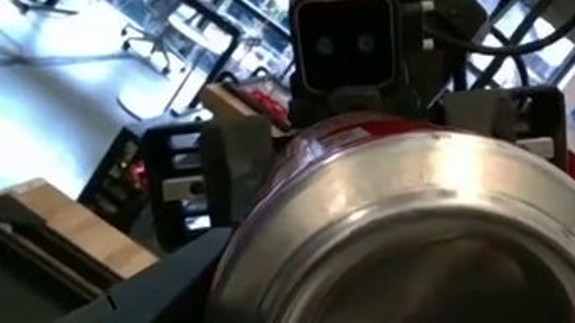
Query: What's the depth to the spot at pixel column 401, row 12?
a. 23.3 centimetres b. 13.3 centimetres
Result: a.
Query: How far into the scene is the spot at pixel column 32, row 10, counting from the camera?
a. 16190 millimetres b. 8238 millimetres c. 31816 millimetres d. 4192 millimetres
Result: d.
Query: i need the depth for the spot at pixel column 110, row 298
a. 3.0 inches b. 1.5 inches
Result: a.
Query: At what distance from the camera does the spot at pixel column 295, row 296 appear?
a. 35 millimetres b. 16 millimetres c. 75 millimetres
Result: c.
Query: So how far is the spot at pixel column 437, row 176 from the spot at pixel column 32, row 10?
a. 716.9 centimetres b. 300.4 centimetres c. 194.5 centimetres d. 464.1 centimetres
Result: d.
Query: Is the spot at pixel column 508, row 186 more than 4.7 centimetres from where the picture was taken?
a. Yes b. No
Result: a.
